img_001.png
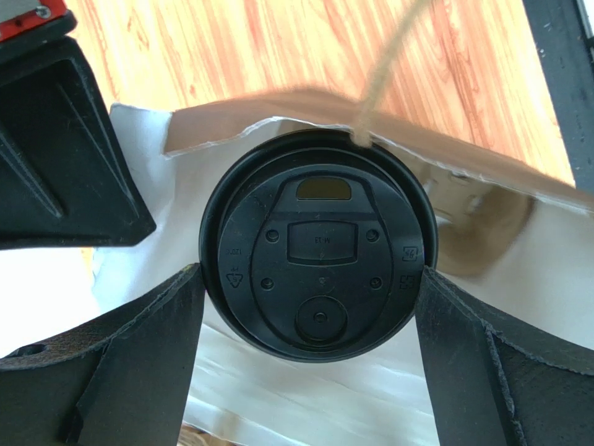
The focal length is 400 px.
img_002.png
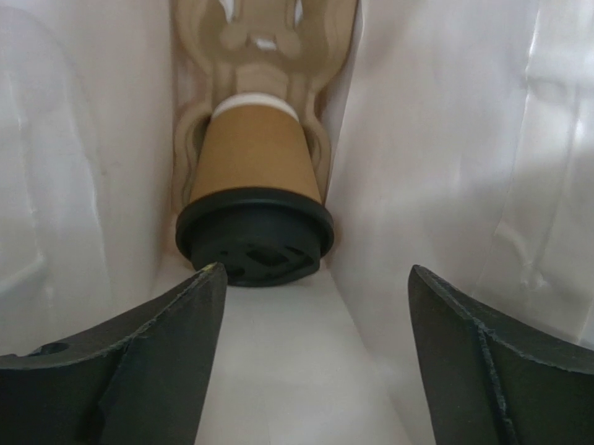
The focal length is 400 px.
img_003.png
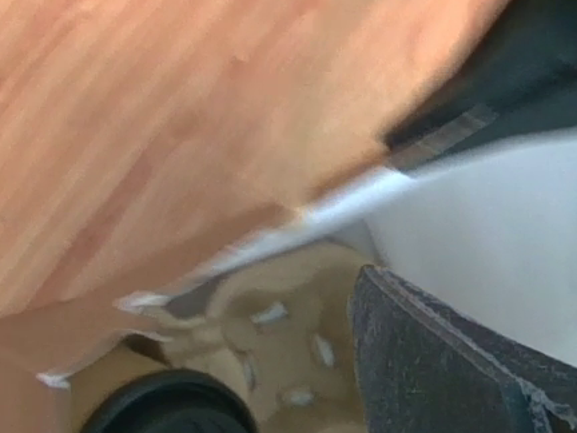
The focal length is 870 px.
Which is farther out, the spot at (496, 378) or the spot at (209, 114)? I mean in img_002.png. Between the spot at (496, 378) and the spot at (209, 114), the object deeper in the scene is the spot at (209, 114).
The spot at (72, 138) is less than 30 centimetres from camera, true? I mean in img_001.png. yep
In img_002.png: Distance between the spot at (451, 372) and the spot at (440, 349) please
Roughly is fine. distance from the spot at (451, 372) to the spot at (440, 349) is roughly 1 centimetre
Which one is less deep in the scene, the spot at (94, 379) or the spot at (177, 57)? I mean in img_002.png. Depth-wise, of the spot at (94, 379) and the spot at (177, 57), the nearer is the spot at (94, 379).
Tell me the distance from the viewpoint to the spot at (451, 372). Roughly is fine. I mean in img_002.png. The estimated depth of the spot at (451, 372) from the camera is 10 centimetres.
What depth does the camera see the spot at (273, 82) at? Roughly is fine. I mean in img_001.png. Along the camera's viewing axis, the spot at (273, 82) is 46 centimetres out.
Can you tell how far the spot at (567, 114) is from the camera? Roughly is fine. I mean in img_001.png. From where the picture was taken, the spot at (567, 114) is about 33 centimetres away.
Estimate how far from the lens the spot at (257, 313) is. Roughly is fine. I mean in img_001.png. From the lens, the spot at (257, 313) is about 14 centimetres away.
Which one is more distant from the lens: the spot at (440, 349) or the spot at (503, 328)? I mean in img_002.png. Of the spot at (440, 349) and the spot at (503, 328), the more remote from the camera is the spot at (440, 349).
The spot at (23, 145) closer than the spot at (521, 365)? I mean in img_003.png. nope
